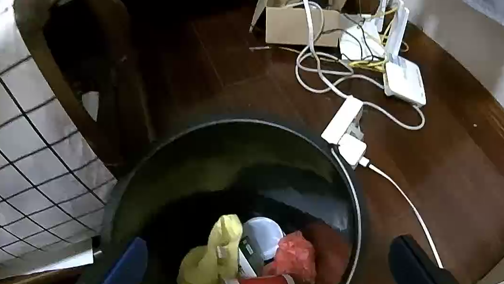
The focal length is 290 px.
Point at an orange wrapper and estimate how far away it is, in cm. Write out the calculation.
Location: (295, 252)
Endpoints: (275, 250), (316, 261)
Apparent span = sqrt((316 - 275)^2 + (261 - 250)^2) = 42 px
Physical span: about 5.8 cm
Distance = focal length * physical span / apparent span = 290 * 5.8 / 42 = 40.0 cm
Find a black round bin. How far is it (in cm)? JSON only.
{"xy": [351, 186], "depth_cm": 25.0}
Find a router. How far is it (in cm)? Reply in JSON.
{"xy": [401, 72], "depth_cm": 63.7}
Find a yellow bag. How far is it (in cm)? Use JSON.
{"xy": [207, 267], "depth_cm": 33.9}
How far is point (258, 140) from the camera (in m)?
0.323
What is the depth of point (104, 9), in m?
0.529
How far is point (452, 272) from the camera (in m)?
0.412
